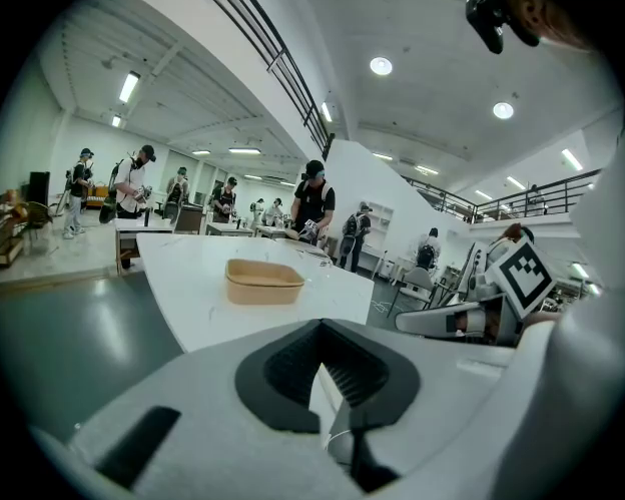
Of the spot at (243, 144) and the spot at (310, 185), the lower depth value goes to the spot at (310, 185).
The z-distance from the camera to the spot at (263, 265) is 0.4 metres.
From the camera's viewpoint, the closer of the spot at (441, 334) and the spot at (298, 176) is the spot at (441, 334).
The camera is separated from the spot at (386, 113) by 4.1 metres.
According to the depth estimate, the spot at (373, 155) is 3.8 metres from the camera.
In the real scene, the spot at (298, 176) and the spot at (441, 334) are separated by 4.0 metres, point to point.
